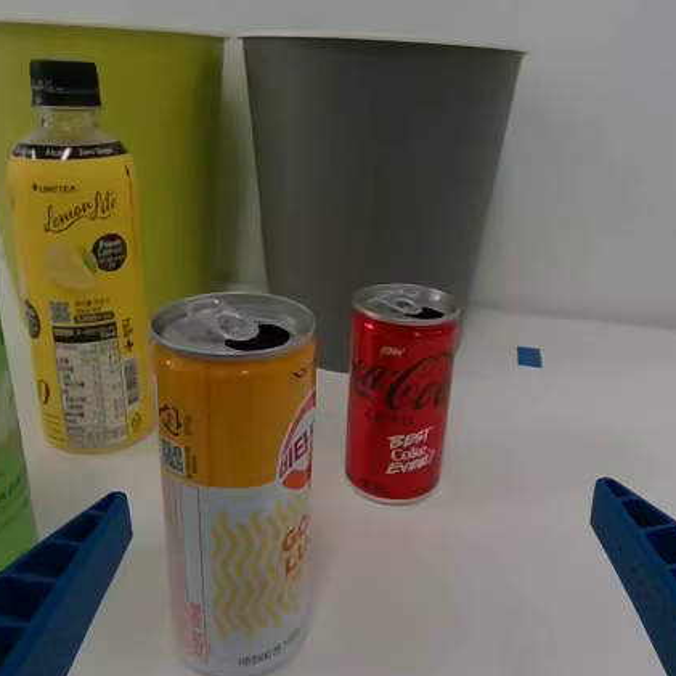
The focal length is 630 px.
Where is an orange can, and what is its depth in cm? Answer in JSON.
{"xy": [238, 480], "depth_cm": 19.4}
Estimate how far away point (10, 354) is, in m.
0.46
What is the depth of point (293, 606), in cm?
23.0
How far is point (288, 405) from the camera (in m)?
0.20
